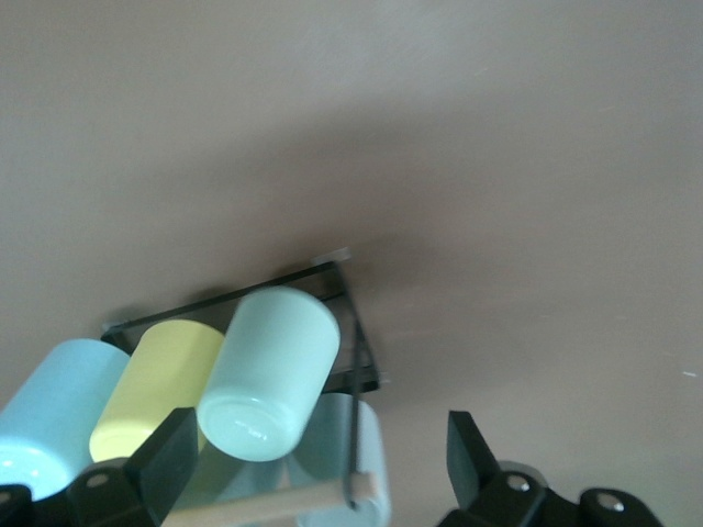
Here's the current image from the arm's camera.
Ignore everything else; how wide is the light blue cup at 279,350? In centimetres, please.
around 6.1 cm

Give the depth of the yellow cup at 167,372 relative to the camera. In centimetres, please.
around 25.0 cm

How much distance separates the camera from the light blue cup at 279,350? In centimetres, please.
around 23.9 cm

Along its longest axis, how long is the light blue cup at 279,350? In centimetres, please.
around 10.1 cm

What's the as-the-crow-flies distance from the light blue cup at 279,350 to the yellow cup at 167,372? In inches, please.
around 2.8 in

